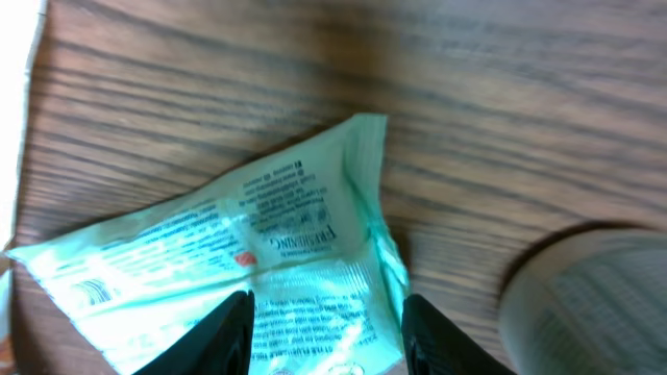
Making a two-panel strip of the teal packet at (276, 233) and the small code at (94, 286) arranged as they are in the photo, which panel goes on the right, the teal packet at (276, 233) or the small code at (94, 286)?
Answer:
The teal packet.
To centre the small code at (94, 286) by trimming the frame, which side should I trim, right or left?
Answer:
Right.
